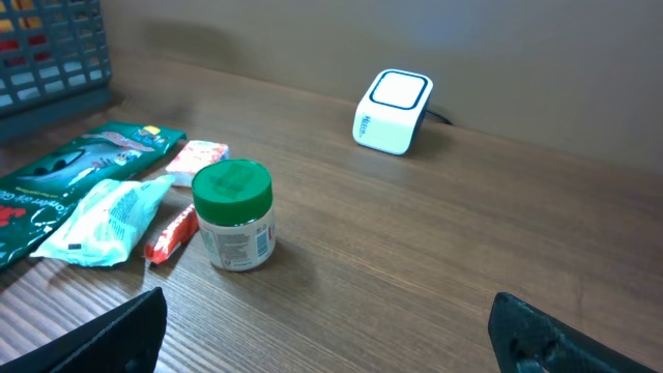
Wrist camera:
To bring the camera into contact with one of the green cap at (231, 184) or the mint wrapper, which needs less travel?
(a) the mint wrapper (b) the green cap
(b)
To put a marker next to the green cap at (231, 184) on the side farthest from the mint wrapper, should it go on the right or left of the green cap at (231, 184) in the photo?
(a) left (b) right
(b)
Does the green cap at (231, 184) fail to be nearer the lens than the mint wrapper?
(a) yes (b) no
(b)
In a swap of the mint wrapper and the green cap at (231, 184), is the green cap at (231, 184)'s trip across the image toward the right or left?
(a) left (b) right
(a)
